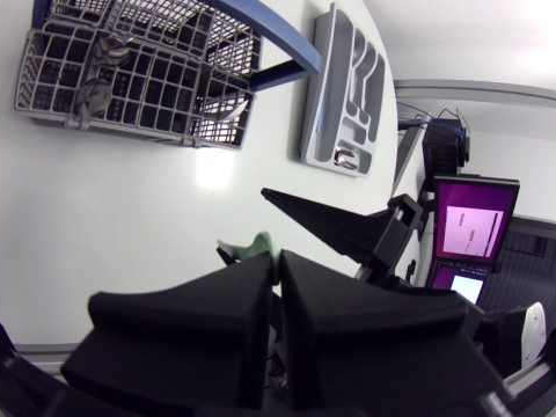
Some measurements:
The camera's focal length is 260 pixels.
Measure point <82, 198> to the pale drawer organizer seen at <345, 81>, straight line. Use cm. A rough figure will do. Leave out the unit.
52

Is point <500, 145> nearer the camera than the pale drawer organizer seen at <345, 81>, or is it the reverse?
pale drawer organizer seen at <345, 81>

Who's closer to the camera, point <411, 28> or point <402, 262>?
point <411, 28>

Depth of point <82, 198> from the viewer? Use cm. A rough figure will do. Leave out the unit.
24

